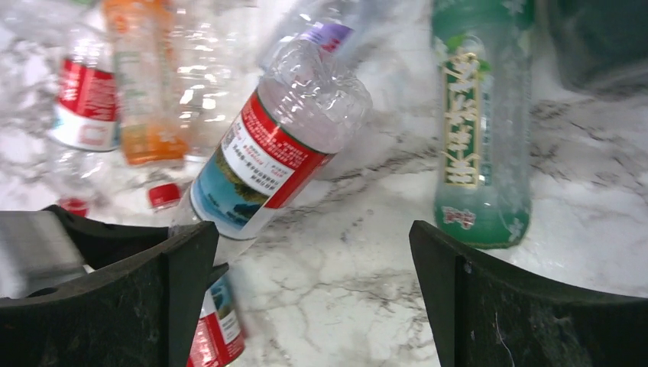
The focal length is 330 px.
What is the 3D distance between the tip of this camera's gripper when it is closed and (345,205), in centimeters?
16.6

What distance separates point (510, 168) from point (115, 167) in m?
0.44

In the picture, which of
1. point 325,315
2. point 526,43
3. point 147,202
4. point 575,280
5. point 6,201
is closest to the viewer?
point 526,43

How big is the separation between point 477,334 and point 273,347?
32.4cm

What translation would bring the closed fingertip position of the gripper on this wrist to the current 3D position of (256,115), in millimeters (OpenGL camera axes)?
(-32, 58, -36)

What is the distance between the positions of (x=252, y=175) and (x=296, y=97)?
0.170 ft

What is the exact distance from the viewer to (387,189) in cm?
29.7

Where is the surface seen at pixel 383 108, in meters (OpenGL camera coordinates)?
(0.050, 0.068, -0.290)

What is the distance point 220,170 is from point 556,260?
260 mm

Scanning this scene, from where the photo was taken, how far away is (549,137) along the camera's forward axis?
0.25 meters

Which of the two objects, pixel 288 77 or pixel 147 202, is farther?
pixel 147 202

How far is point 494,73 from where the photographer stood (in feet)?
0.67

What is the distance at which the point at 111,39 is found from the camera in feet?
1.03

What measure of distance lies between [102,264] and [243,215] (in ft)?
0.33

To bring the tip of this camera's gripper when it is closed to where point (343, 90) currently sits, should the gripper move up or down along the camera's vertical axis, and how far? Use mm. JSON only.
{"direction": "up", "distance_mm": 72}

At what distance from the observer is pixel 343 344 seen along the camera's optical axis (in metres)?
0.33

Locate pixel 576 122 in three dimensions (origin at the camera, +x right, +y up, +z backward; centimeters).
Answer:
(18.4, 4.7, -24.1)

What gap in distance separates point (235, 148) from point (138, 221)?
29.3 cm

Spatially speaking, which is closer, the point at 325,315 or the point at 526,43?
the point at 526,43

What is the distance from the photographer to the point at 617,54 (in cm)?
14.8

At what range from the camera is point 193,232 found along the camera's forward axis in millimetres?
126

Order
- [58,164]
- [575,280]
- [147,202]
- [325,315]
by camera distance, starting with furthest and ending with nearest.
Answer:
[58,164] > [147,202] > [325,315] > [575,280]

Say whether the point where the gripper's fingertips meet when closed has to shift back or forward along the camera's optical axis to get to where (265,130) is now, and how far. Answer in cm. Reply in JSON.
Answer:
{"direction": "forward", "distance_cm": 3.3}

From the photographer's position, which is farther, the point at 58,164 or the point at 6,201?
the point at 6,201

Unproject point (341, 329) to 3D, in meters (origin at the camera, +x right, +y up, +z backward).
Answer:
(0.015, -0.143, -0.329)

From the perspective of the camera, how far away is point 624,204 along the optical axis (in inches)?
9.33

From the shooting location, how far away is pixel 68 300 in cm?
6.5
